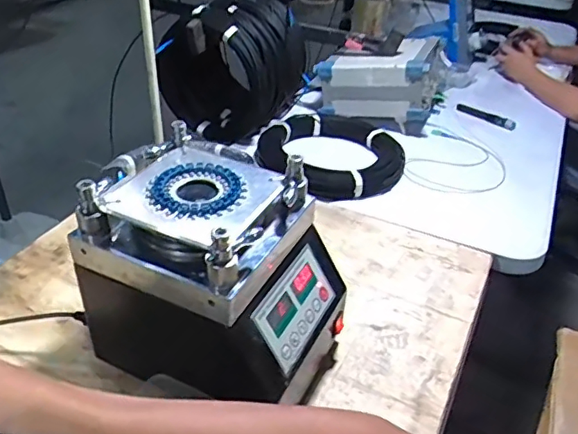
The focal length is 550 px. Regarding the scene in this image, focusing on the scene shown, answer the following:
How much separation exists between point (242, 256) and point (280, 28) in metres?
0.891

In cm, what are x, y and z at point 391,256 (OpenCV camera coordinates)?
(18.5, 7.1, 99.5)

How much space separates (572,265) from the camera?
2051 millimetres

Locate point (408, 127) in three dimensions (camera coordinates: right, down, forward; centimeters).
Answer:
(31.4, -23.4, 145.3)

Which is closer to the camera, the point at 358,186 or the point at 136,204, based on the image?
the point at 136,204

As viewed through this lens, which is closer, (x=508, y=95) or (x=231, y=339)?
(x=231, y=339)

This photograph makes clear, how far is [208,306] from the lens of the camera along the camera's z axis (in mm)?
587

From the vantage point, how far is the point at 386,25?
1749mm

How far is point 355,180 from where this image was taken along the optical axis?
46.25 inches

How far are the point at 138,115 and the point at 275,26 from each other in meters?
0.430

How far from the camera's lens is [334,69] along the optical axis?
145.4 centimetres

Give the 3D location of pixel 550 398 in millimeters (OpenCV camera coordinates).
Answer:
(442, 308, 934)

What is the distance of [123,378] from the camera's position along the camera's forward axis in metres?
0.756

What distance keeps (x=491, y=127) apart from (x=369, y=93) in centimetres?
35.7

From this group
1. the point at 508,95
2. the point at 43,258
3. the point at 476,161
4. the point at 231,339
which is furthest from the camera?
the point at 508,95

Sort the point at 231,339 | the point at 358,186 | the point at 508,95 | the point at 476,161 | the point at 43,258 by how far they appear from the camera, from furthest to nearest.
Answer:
1. the point at 508,95
2. the point at 476,161
3. the point at 358,186
4. the point at 43,258
5. the point at 231,339

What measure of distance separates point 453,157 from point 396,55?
29.4cm

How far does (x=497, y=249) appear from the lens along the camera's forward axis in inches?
52.60

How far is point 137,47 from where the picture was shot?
1.360 m

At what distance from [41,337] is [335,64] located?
0.989 m

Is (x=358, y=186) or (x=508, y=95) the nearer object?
(x=358, y=186)

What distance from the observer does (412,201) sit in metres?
1.297

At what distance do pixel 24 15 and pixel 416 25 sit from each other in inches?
52.64
